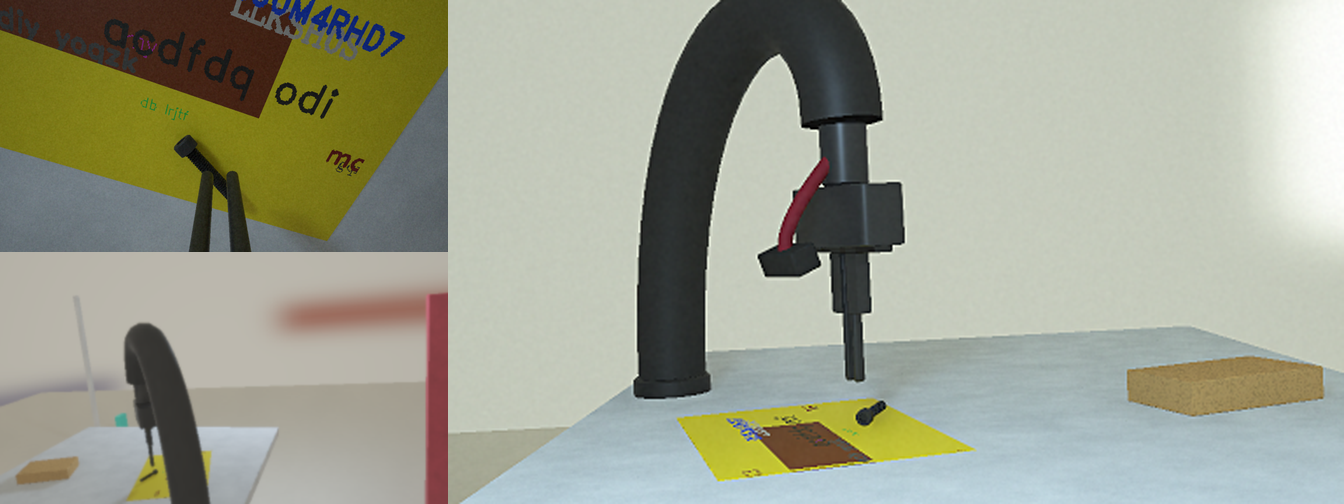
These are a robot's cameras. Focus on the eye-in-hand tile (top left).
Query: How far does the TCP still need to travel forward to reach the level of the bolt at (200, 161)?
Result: 2.7 centimeters
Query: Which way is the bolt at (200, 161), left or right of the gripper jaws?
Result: left
